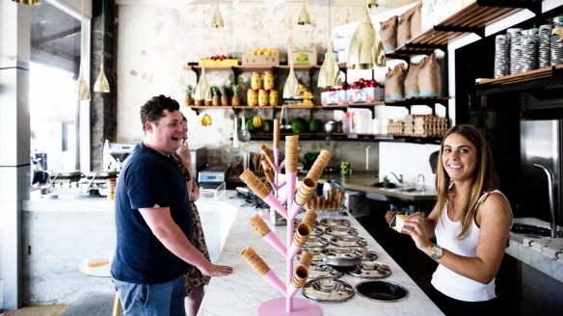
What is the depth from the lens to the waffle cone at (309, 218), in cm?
142.6
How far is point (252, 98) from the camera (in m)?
6.445
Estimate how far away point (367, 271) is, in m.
2.014
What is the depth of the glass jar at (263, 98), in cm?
640.8
